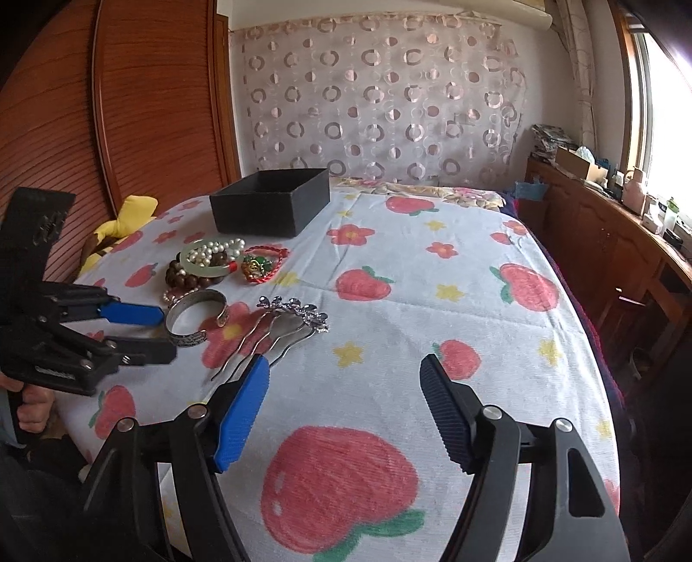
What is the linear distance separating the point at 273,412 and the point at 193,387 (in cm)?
6.3

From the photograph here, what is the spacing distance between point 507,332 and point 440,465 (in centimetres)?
12.1

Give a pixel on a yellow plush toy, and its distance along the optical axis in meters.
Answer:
(122, 220), 0.561 meters

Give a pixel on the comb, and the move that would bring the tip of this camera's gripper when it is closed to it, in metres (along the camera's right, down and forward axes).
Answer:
[293, 308], offset (-0.040, -0.023, 0.071)

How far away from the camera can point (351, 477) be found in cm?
11.1

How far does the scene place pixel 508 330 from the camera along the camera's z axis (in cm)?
18.3

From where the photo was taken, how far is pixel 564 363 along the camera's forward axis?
0.490 ft

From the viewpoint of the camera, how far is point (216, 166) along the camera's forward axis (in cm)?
119.9

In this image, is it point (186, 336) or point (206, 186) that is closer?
point (186, 336)

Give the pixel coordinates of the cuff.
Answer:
[197,318]

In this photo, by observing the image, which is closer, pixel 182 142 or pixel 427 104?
pixel 182 142

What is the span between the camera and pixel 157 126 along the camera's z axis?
73.3 centimetres

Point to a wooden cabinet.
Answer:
(606, 241)

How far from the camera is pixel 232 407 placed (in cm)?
7.8

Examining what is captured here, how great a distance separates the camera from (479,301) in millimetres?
212

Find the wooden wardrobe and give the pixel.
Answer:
[142,108]

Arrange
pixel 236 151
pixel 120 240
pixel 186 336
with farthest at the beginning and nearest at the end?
pixel 236 151, pixel 120 240, pixel 186 336

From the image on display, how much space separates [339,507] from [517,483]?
97 millimetres

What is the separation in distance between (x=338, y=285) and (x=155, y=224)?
428 mm

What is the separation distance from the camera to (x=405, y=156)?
6.158 feet

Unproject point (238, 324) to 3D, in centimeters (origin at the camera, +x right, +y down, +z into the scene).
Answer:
(-8.5, 2.6, 20.2)

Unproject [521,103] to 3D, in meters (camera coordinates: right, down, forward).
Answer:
(1.358, -1.440, 1.309)
